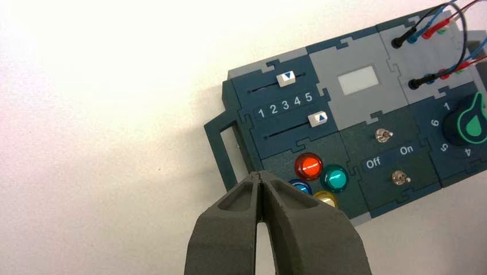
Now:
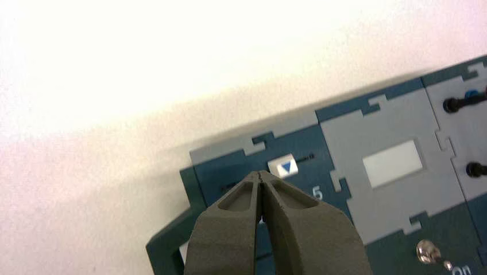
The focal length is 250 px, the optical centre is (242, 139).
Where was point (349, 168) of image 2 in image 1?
[329, 82]
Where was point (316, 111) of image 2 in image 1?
[306, 47]
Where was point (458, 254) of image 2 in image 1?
[404, 138]
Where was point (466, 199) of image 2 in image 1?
[408, 102]
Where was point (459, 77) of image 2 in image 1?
[402, 25]
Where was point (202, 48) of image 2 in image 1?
[227, 20]
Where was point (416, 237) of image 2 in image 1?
[375, 126]
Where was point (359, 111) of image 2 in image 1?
[334, 47]
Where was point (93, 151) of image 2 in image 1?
[156, 90]
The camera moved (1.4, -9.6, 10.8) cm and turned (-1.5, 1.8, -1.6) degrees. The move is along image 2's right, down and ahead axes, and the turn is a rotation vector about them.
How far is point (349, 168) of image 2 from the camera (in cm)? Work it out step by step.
Match in image 1: (329, 82)
Lens distortion: small
Without the rotation = (329, 82) rotated by (1.5, -1.8, 1.6) degrees = (322, 78)
Shift in y = 78 − 168 = -90 px
Pixels from centre = 78 − 139 = -61 px
Depth = (focal length × move down − pixels from centre × move ahead) / shift = (250 × (-9.6) − (-61) × 10.8) / (-90) = (-2400 − (-658.8)) / (-90) = -1741.2 / (-90) = 19.3 cm
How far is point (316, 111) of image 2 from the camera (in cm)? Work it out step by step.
Match in image 1: (306, 47)
Lens distortion: small
Without the rotation = (306, 47) rotated by (1.5, -1.8, 1.6) degrees = (301, 42)
Shift in y = 42 − 111 = -69 px
Pixels from centre = 42 − 139 = -97 px
Depth = (focal length × move down − pixels from centre × move ahead) / shift = (250 × (-9.6) − (-97) × 10.8) / (-69) = (-2400 − (-1047.6)) / (-69) = -1352.4 / (-69) = 19.6 cm
